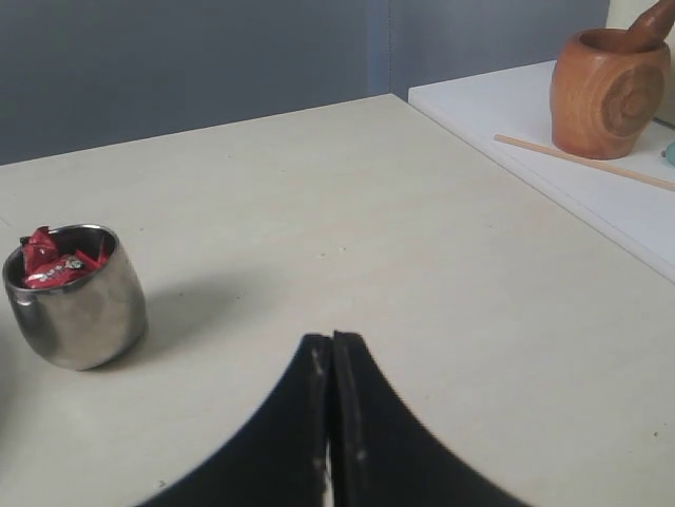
depth to the spot at pixel (521,368):
33.2 cm
extra camera distance the pestle located at (648,26) compared to the cup located at (79,306):
15.6 cm
the spot at pixel (402,102) camera distance:
69.8 cm
range delta the spot at pixel (34,224) minus the spot at pixel (462,391):
16.8 cm
the thin wooden stick located at (585,162) distance from viewpoint:
51.1 cm
farthest of the spot at pixel (513,149) and the spot at pixel (242,72):
the spot at pixel (242,72)
camera range to the spot at pixel (598,39):
50.5 cm
